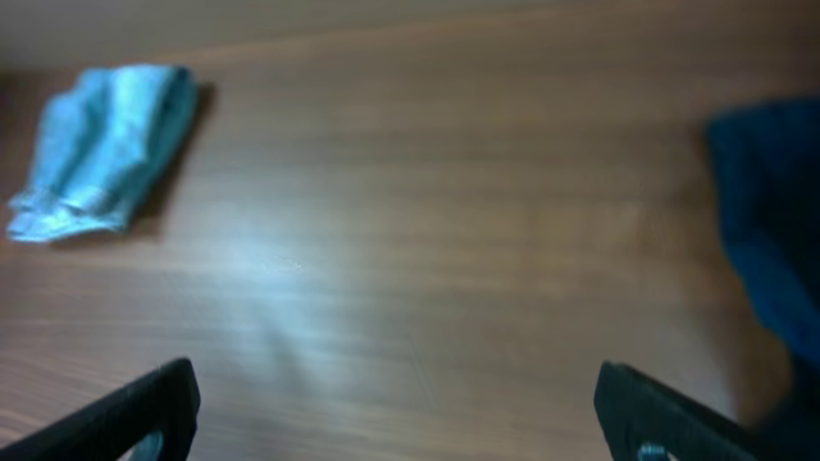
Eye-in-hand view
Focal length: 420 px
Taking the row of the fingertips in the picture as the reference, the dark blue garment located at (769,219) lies above it.
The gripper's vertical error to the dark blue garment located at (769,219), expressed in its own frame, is 7.1 centimetres down.
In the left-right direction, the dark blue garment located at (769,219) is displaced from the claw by 31.6 centimetres right.
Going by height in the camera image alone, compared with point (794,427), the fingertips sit higher.
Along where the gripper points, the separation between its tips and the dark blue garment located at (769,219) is 26.1 centimetres.
